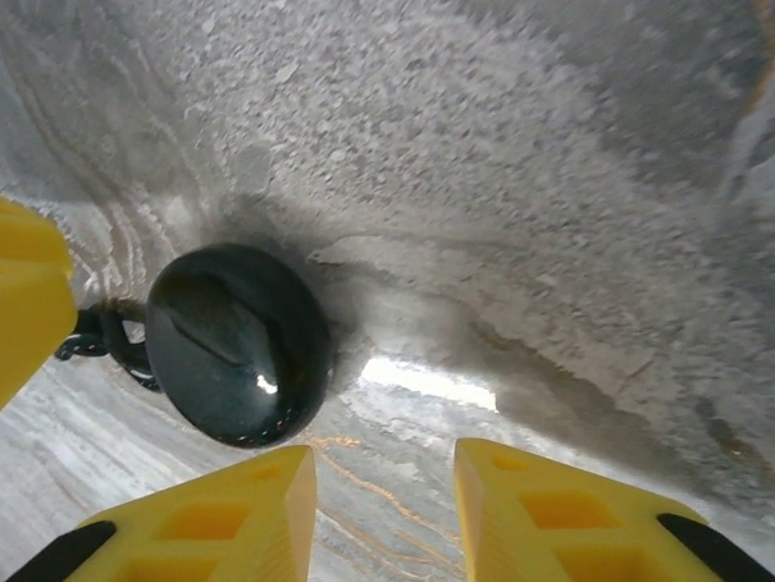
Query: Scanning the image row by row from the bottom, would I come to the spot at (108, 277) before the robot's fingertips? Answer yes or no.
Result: No
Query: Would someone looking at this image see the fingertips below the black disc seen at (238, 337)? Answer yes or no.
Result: Yes
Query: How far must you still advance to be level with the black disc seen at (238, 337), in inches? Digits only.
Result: 0.7
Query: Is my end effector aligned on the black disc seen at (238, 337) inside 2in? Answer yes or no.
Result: Yes
